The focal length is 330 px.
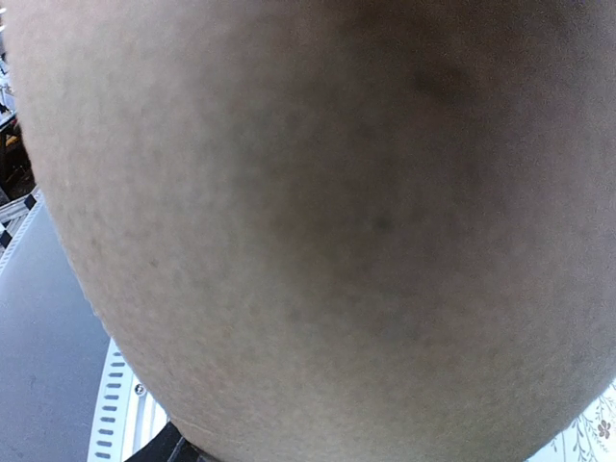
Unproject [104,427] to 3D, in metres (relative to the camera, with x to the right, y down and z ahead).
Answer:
(-0.177, 0.172, 0.209)

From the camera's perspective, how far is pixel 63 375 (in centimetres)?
25.0

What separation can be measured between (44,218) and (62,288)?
246 millimetres

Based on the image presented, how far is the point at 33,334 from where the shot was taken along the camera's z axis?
292 mm

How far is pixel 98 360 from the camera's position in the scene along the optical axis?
0.859 ft

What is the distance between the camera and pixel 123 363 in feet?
0.837

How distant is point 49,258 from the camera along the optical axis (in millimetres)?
393

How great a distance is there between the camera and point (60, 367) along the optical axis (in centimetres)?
25.8

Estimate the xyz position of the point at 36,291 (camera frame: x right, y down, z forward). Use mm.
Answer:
(-386, 88, 346)

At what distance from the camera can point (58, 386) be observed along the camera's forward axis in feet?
0.791

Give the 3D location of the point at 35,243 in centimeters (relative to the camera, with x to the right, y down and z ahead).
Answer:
(-47.3, 2.6, 42.9)

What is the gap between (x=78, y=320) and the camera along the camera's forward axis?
300mm

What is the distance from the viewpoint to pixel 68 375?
25.0 centimetres
